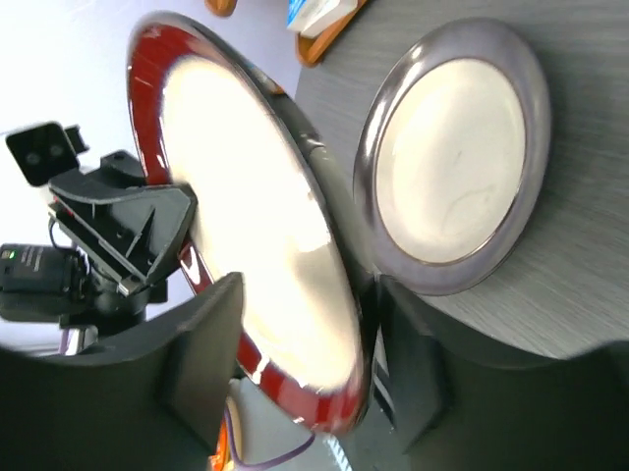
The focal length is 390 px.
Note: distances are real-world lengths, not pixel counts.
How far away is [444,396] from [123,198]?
23.7 cm

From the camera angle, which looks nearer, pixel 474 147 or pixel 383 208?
pixel 474 147

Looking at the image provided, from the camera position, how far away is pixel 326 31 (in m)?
0.513

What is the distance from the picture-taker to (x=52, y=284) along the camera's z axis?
308mm

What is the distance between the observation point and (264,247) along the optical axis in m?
0.196

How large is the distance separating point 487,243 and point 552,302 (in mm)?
56

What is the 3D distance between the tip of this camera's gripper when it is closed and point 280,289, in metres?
0.050

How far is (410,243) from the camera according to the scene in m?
0.368

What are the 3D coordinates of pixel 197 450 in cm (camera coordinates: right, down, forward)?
(-2.8, 5.1, 9.0)

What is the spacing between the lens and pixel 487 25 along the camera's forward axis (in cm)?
27.5

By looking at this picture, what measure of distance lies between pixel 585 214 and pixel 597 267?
0.033 m

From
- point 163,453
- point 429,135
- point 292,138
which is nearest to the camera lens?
point 163,453

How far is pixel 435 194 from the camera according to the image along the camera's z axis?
0.344 m

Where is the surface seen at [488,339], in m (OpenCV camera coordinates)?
(0.037, 0.022, 0.082)

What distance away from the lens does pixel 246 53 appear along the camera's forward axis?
0.620m

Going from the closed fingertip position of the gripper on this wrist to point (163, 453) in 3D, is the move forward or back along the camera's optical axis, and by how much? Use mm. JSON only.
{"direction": "back", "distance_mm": 74}

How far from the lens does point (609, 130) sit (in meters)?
0.227

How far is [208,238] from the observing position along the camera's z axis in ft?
0.777

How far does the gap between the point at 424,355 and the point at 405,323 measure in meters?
0.017

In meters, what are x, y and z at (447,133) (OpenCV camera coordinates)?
(0.114, -0.087, 0.331)

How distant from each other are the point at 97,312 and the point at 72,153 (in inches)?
5.59

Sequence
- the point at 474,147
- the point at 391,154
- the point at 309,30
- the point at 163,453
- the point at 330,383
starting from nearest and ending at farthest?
the point at 163,453, the point at 330,383, the point at 474,147, the point at 391,154, the point at 309,30

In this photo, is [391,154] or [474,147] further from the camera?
[391,154]

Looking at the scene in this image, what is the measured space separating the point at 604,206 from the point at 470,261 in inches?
3.53

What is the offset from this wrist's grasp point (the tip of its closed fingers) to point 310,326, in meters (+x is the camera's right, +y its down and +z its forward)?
(0.000, 0.026, 0.035)

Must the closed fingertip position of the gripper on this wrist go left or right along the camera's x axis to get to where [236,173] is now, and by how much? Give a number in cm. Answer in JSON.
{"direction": "left", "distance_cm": 3.6}

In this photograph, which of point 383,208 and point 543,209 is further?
point 383,208
